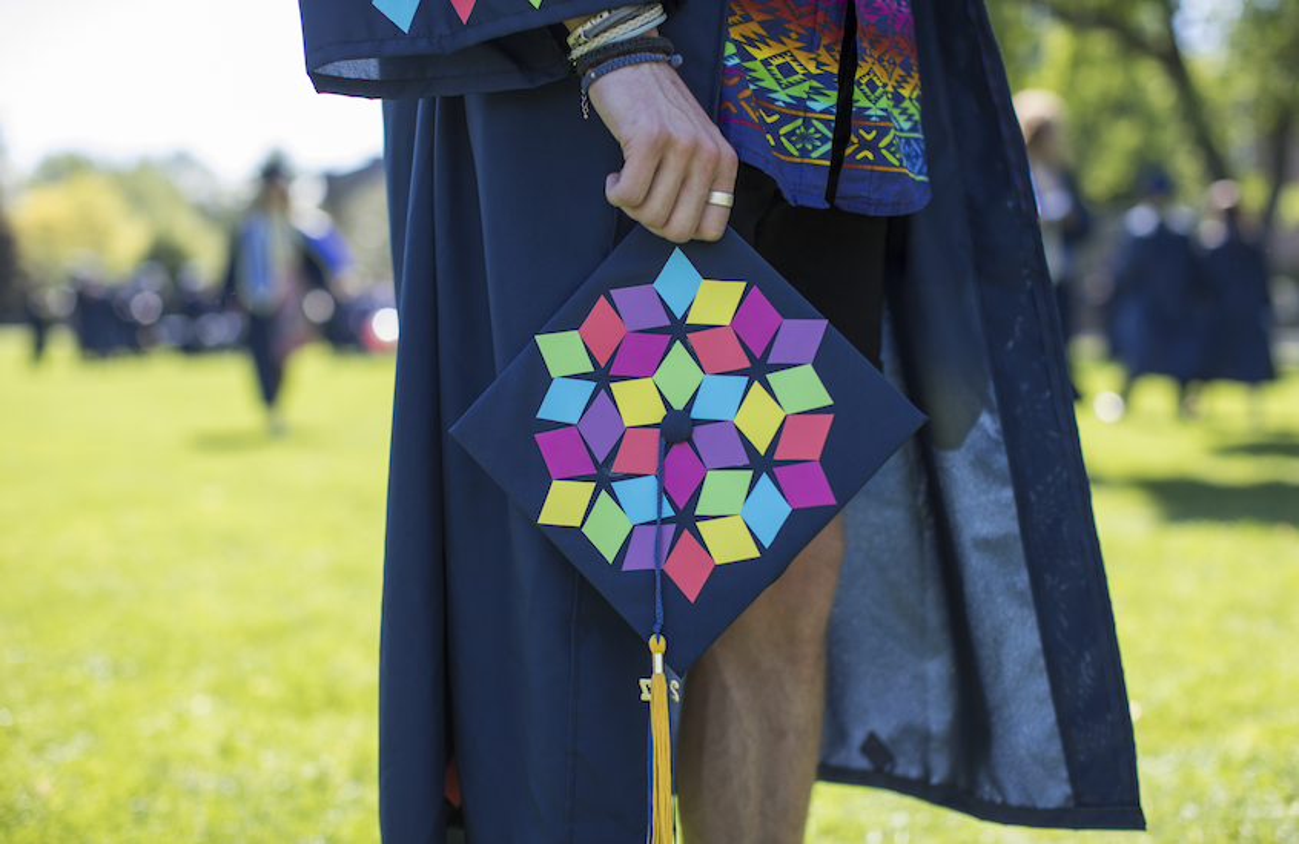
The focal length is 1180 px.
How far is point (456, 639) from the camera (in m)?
1.051
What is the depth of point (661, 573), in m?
0.922
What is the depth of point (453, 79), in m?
0.970
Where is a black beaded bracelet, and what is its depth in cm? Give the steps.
Position in the image: (622, 51)
Edge pixels: (571, 63), (670, 40)
Apparent size = √((670 − 571)² + (63 − 40)²) = 102 px
Real size ≈ 8.0 cm
Distance from the camera = focal length × real size ÷ apparent size = 1180 × 8.0 ÷ 102 = 92.5 cm
